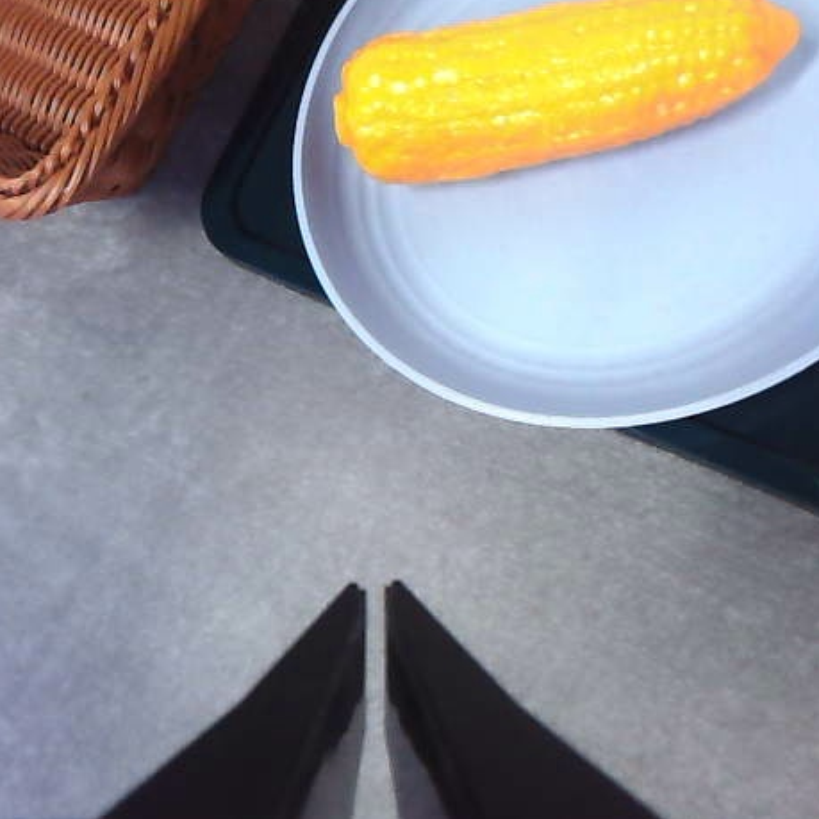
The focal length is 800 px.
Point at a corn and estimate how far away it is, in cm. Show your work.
Pixel: (562, 81)
Endpoints: (336, 123), (798, 40)
Apparent span = sqrt((798 - 336)**2 + (123 - 40)**2) = 469 px
Actual span ~ 13.8 cm
Depth = focal length * actual span / apparent span = 800 * 13.8 / 469 = 23.5 cm
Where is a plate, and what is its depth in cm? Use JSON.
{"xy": [641, 291], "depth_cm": 25.3}
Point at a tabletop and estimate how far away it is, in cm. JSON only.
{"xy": [109, 525], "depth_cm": 30.5}
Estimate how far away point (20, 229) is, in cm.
35.3
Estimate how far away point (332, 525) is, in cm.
27.7
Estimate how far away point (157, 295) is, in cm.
32.2
